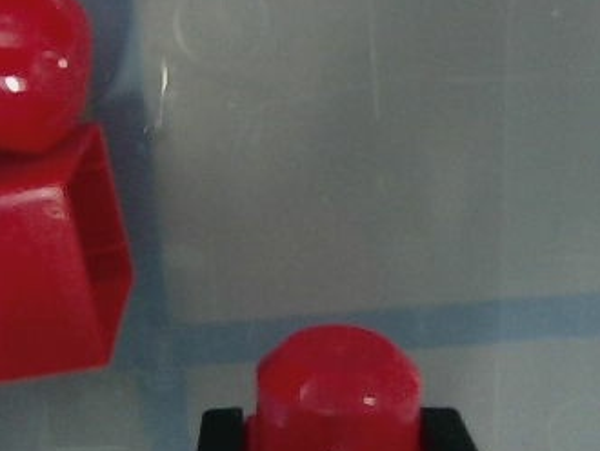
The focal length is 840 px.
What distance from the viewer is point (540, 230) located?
0.168 meters

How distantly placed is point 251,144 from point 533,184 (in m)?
0.055

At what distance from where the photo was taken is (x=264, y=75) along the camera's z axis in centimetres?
15.1

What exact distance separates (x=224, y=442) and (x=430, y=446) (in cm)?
3.2

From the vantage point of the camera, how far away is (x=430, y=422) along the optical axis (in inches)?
5.56

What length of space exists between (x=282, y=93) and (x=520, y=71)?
44 mm

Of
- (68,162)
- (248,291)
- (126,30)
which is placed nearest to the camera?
(68,162)

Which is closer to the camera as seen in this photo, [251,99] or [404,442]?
[404,442]

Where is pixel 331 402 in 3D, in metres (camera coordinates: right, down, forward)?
(0.005, 0.026, 0.128)

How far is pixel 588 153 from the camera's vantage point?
163 millimetres

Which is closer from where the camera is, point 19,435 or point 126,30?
point 126,30

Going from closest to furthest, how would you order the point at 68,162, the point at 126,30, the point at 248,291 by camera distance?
the point at 68,162 → the point at 126,30 → the point at 248,291

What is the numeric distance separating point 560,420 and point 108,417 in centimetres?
9.5

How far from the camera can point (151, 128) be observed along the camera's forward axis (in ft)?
0.500

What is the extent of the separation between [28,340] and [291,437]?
0.042 m

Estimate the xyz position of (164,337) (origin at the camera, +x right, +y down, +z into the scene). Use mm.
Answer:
(-27, 22, 169)

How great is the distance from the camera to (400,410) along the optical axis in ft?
0.428

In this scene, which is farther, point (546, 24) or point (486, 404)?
point (486, 404)

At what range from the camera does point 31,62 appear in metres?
0.117

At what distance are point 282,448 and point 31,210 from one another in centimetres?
5.2

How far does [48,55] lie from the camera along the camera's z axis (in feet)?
0.387

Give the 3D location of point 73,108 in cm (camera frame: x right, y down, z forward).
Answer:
(-3.4, -1.8, 12.4)

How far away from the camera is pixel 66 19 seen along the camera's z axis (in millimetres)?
120
